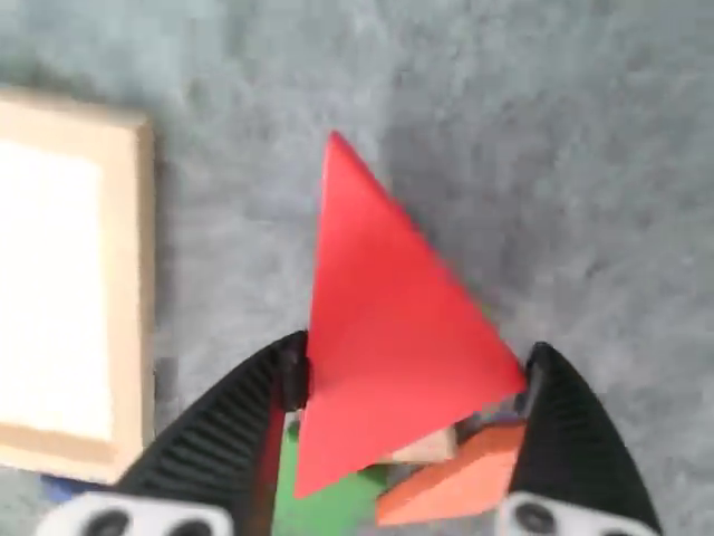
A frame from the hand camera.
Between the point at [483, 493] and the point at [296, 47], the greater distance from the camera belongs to the point at [483, 493].
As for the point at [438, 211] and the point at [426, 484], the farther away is the point at [426, 484].
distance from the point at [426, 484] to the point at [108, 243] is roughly 12 cm
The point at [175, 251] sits 14 cm from the camera.
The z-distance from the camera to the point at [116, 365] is 15 cm.
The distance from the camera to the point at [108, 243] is 13 cm.
